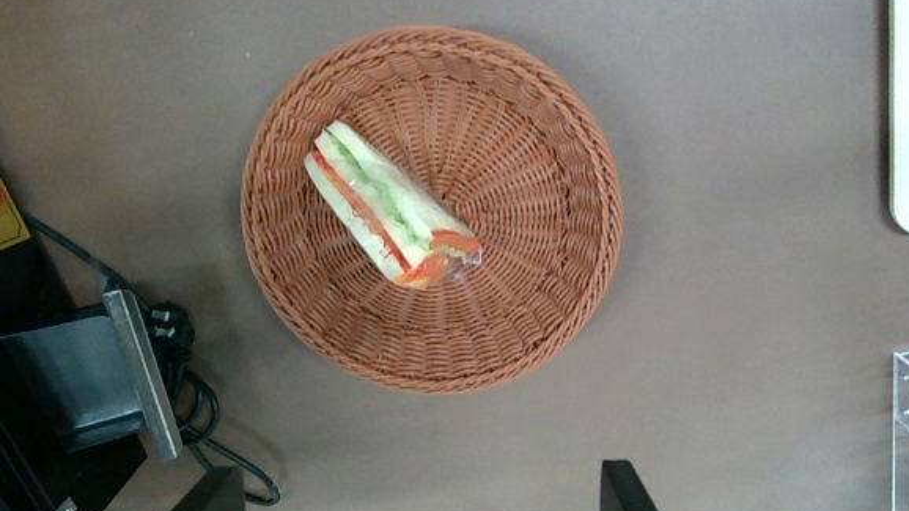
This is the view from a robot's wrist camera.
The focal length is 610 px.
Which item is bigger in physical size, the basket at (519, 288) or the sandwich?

the basket

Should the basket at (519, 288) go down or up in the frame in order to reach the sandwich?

up

